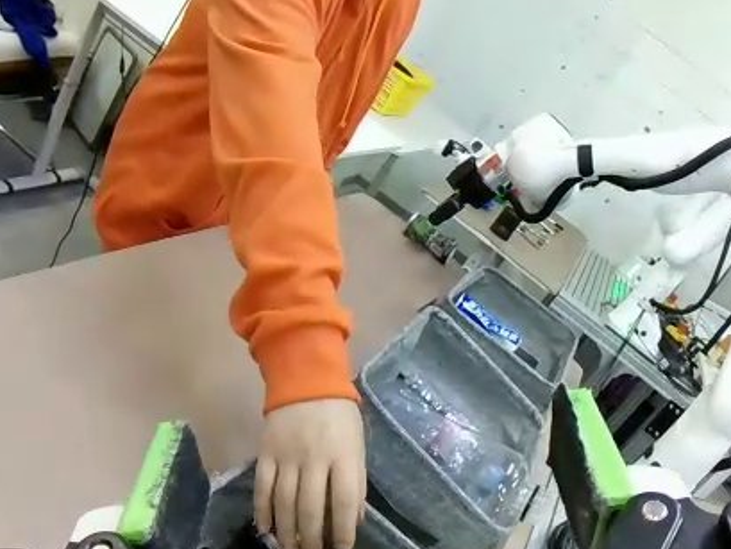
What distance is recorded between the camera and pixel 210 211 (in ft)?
3.11

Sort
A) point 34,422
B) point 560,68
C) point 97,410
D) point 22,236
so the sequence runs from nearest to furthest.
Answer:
1. point 34,422
2. point 97,410
3. point 22,236
4. point 560,68

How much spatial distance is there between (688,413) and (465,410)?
0.46m

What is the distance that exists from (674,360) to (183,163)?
5.741ft

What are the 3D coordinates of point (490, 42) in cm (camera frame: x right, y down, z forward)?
(68.0, -124.2, 329.0)

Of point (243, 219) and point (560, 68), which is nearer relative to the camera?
point (243, 219)

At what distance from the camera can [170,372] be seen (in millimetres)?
639

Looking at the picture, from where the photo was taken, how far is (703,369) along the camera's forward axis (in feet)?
6.74

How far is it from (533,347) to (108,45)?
220.6cm

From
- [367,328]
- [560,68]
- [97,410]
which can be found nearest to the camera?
[97,410]

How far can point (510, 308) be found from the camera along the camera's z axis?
117.4cm

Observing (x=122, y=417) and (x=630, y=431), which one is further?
(x=630, y=431)

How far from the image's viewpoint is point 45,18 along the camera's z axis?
204.3cm

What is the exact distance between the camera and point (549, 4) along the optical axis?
3100 mm

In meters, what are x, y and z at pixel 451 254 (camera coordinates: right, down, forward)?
(0.173, -0.039, 1.299)

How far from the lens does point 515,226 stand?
2156mm

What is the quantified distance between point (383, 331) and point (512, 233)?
131.2 centimetres

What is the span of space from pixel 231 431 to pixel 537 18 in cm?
311.3

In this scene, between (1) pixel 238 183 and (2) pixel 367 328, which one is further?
(2) pixel 367 328

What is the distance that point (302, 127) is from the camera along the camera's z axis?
622 mm

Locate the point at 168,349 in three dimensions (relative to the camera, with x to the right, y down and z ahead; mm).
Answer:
(-209, 81, 666)

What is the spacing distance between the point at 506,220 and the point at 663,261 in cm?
54.7

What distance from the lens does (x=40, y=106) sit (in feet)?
8.63
